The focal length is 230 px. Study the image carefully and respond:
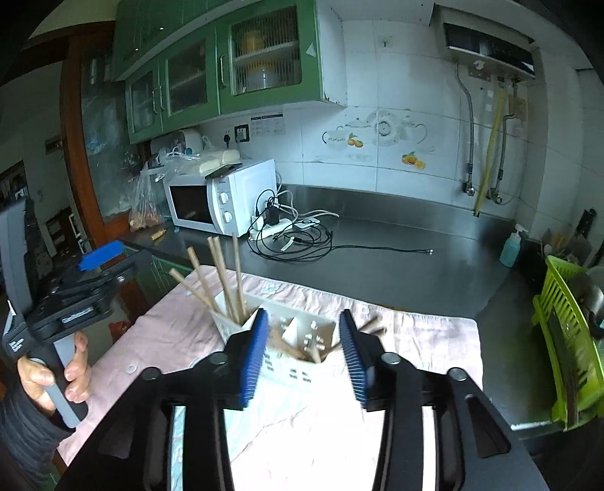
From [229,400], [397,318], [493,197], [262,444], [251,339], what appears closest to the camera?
[229,400]

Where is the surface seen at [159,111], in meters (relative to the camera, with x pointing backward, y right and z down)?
(-0.736, -0.628, -0.646)

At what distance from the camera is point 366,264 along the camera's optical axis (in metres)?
0.691

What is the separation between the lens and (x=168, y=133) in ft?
3.159

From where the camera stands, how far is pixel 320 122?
2.801 feet

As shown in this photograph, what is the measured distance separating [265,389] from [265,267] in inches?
15.91

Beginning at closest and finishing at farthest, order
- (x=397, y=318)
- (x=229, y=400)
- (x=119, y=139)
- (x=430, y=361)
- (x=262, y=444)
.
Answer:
(x=229, y=400) → (x=262, y=444) → (x=430, y=361) → (x=397, y=318) → (x=119, y=139)

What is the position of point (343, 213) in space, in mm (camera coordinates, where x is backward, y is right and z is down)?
(-1006, 188, -190)

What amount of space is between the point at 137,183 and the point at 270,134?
2.567 ft

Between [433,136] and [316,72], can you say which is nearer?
[316,72]

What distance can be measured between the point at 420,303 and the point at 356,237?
1.241ft

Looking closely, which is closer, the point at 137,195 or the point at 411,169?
the point at 411,169

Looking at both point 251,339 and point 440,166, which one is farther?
point 440,166

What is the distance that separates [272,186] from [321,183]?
0.219 metres

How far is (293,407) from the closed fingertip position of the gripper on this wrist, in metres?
0.288

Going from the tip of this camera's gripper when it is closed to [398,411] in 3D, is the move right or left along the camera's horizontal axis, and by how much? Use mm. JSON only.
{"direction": "right", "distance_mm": 26}

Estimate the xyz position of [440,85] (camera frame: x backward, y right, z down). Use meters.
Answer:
(-0.569, 0.520, -0.639)

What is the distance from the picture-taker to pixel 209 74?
22.90 inches

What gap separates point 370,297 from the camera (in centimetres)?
56.6

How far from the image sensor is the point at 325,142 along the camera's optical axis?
2.931 ft

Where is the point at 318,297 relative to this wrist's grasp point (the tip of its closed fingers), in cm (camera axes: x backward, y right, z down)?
(-42.8, 4.2, 6.0)

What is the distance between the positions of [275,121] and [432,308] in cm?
95.7

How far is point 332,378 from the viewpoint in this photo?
36.9 cm

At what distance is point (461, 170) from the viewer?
2.328ft

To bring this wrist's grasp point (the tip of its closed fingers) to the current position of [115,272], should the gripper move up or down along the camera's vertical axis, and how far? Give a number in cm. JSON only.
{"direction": "up", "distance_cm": 2.4}

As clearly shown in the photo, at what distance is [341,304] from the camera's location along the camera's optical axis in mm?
527

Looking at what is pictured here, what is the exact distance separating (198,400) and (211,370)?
14 millimetres
